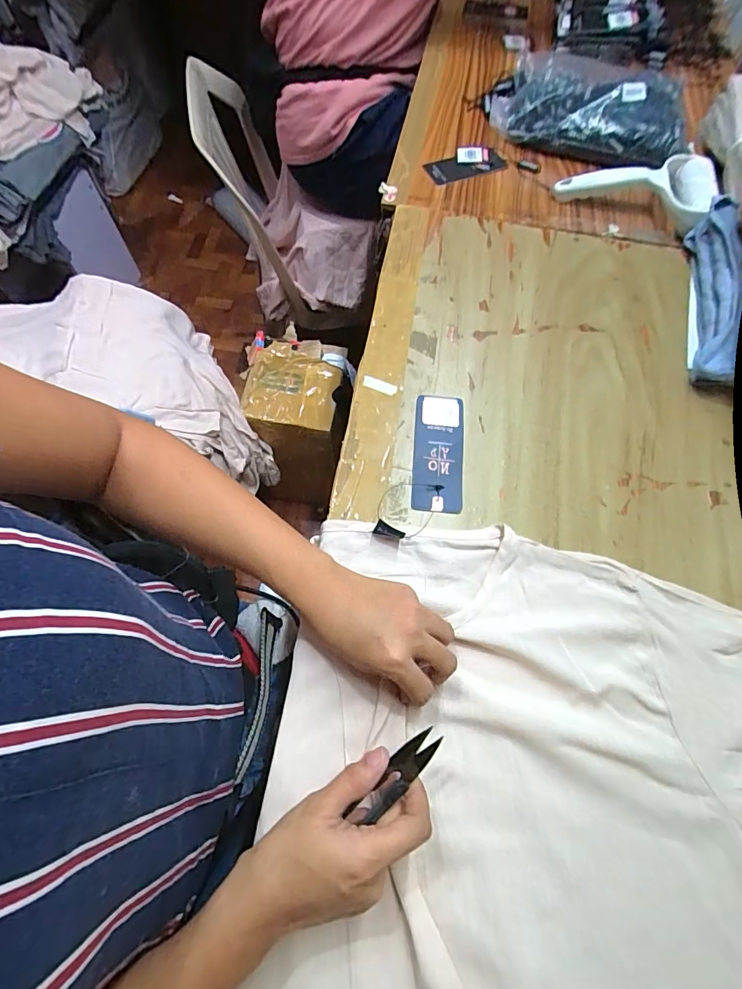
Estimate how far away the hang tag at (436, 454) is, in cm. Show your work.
Edges: (438, 396), (436, 513)
Real span ≈ 10.8 cm
Apparent span = sqrt((438 - 436)^2 + (513 - 396)^2) = 117 px
Focal length ≈ 450 px
Distance = focal length * real span / apparent span = 450 * 10.8 / 117 = 41.5 cm
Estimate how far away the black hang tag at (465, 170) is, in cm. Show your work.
Edges: (428, 176), (501, 157)
Real span ≈ 10.2 cm
Apparent span = sqrt((501 - 428)^2 + (176 - 157)^2) = 75 px
Distance = focal length * real span / apparent span = 450 * 10.2 / 75 = 61.2 cm
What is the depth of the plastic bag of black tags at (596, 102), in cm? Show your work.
Edges: (483, 96), (686, 137)
Real span ≈ 27.7 cm
Apparent span = sqrt((686 - 483)^2 + (137 - 96)^2) = 207 px
Distance = focal length * real span / apparent span = 450 * 27.7 / 207 = 60.2 cm
